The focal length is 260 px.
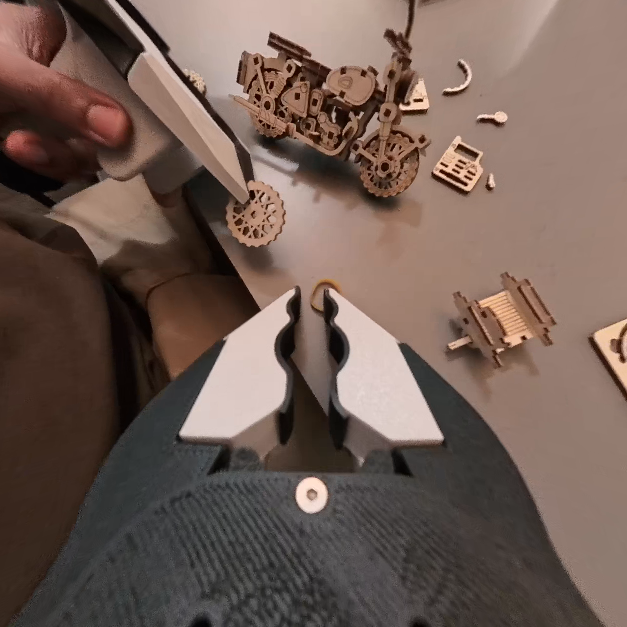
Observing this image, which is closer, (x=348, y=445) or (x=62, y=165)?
(x=348, y=445)

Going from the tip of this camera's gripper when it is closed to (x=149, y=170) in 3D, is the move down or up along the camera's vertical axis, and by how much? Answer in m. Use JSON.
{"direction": "up", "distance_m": 0.070}

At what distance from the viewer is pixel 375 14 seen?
0.713 feet

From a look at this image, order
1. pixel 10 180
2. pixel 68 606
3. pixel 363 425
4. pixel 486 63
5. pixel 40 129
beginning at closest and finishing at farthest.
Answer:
1. pixel 68 606
2. pixel 363 425
3. pixel 40 129
4. pixel 10 180
5. pixel 486 63

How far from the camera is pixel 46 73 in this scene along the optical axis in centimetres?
11.3

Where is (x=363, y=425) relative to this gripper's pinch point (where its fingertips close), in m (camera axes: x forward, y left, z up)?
(-0.085, -0.013, -0.043)

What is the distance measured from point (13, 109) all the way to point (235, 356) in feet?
0.571

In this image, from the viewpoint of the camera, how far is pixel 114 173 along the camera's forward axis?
132 millimetres

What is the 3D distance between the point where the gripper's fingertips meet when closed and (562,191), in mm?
183

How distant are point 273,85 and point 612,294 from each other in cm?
24.5

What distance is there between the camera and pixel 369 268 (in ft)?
0.532

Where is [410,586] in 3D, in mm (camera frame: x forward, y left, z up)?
(40, -15, -41)

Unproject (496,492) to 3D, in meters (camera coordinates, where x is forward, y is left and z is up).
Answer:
(0.054, -0.038, -0.037)

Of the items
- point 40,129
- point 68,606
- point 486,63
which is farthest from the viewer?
point 486,63

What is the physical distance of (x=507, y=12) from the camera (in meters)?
0.220

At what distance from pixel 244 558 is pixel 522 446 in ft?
0.511

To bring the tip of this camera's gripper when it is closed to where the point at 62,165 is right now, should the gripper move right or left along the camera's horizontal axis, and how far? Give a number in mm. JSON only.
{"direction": "left", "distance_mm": 140}

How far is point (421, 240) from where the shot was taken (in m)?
0.167

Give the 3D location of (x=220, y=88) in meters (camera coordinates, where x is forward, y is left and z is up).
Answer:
(0.196, 0.069, 0.168)

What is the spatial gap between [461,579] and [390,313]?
0.406ft

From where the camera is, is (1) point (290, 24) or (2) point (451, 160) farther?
(1) point (290, 24)

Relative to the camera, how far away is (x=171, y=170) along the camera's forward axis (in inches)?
6.05

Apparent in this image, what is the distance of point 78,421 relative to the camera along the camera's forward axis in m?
0.132

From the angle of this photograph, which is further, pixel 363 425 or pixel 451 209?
pixel 451 209

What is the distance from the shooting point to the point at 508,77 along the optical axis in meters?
0.202

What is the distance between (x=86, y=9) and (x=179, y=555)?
177mm
